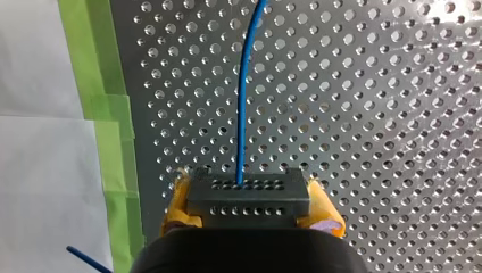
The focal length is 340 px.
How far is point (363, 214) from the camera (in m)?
0.356
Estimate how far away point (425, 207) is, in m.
0.346
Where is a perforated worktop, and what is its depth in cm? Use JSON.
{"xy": [370, 114], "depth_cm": 32.1}
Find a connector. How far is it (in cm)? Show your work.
Position in the image: (249, 193)
Edges: (188, 196), (308, 198)
Size in the image = √((308 - 188)² + (198 - 196)²) = 120 px
Physical size ≈ 4.0 cm
Depth = focal length · physical size / size in the image = 340 · 4.0 / 120 = 11.3 cm
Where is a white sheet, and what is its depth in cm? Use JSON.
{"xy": [40, 141], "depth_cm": 37.5}
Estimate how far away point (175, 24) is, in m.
0.314
